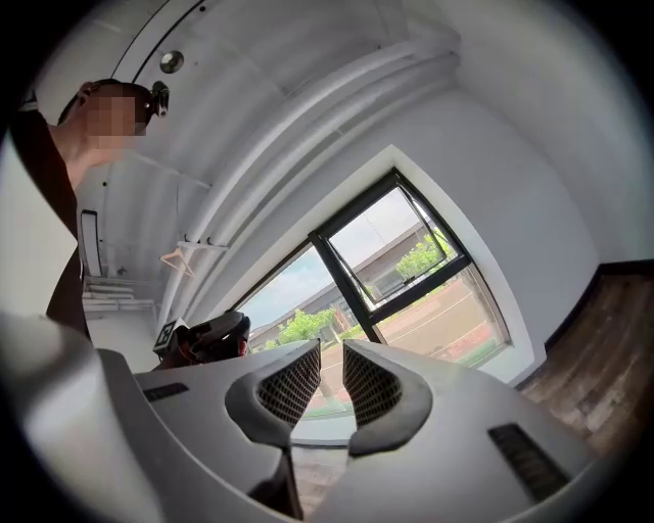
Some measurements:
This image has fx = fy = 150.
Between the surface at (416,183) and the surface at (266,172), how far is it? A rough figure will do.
Around 1022 millimeters.
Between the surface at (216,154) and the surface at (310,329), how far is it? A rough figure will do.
Around 2243 millimeters.
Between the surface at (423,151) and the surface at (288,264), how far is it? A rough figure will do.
Around 1420 millimeters.
